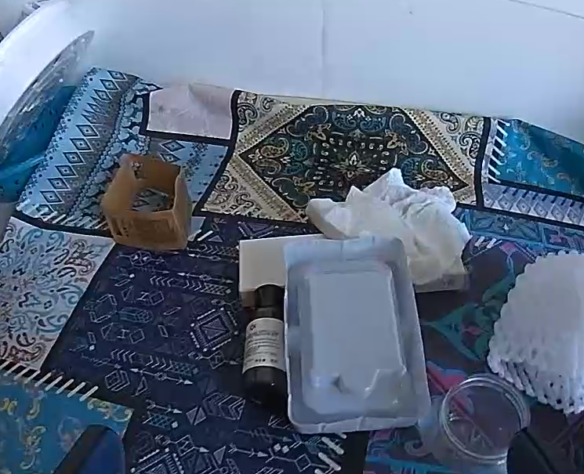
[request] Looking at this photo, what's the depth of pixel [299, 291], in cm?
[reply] Around 28.4 cm
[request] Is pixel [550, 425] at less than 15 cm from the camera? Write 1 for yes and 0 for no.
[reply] 0
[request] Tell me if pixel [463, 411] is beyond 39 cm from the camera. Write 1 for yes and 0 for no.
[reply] 0
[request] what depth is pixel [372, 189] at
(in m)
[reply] Around 0.385 m
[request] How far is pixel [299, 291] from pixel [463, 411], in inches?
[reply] Around 4.7 in
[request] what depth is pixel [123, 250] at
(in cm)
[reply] Around 38.4 cm
